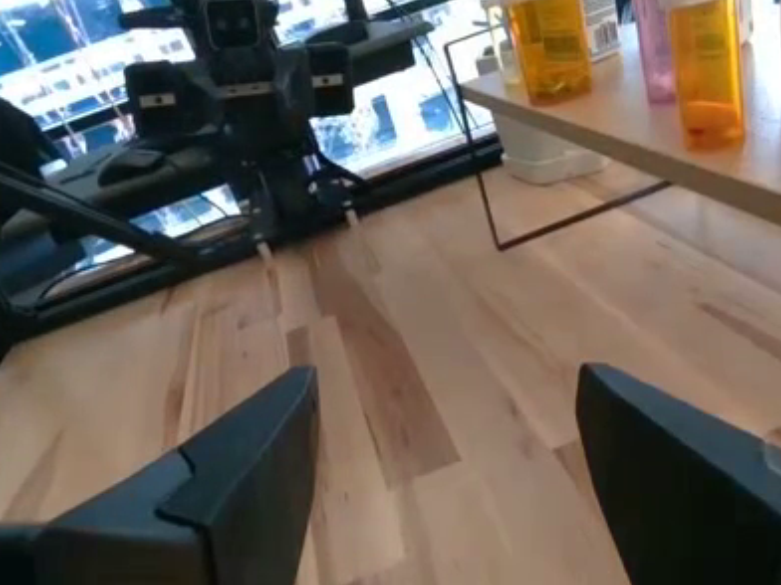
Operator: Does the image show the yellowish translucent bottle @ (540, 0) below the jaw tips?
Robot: no
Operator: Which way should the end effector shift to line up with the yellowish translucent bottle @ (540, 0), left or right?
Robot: right
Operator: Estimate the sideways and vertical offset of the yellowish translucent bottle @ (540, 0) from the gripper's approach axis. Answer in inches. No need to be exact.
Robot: 3 to the right / 3 up
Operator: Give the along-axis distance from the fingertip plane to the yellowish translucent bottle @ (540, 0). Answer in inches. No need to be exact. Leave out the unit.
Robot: 11
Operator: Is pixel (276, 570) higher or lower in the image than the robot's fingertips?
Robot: lower
